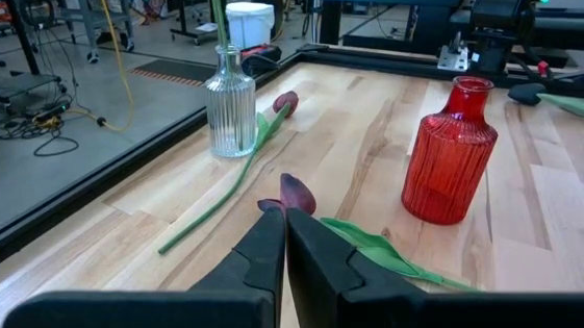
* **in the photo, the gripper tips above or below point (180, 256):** Above
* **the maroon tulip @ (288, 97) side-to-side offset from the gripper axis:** Right: 4.1 centimeters
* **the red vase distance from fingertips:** 23.0 centimeters
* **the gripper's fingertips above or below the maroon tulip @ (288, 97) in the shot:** Below
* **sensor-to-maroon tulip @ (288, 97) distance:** 50.4 centimeters
